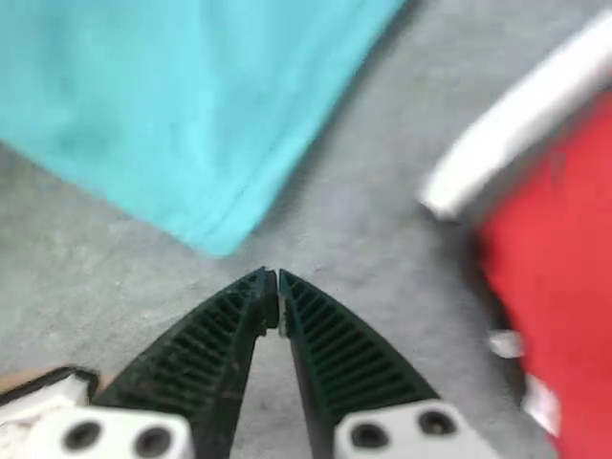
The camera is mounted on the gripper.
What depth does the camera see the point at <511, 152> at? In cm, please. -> 17.8 centimeters
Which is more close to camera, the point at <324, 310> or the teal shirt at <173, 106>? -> The point at <324, 310>
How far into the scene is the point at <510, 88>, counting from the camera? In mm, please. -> 179 millimeters
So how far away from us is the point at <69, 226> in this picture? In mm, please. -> 192 millimeters
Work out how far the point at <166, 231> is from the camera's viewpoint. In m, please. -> 0.196 meters
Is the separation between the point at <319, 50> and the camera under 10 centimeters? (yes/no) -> No
